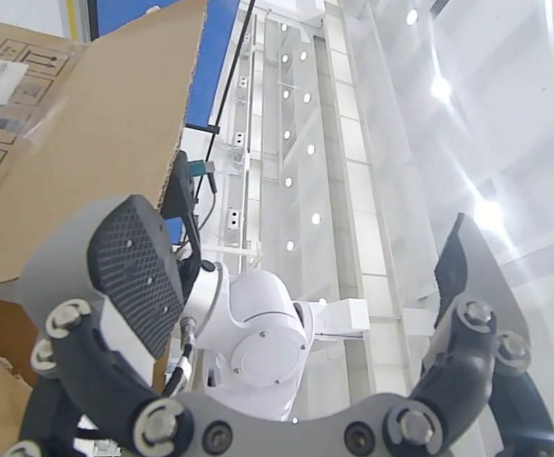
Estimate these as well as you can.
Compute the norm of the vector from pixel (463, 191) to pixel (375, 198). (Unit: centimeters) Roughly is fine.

146 cm

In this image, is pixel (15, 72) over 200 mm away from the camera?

yes

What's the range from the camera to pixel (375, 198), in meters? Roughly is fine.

5.77 m

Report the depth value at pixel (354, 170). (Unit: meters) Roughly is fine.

5.77 m

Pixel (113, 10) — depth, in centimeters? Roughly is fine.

227 cm

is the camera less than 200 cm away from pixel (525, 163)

no

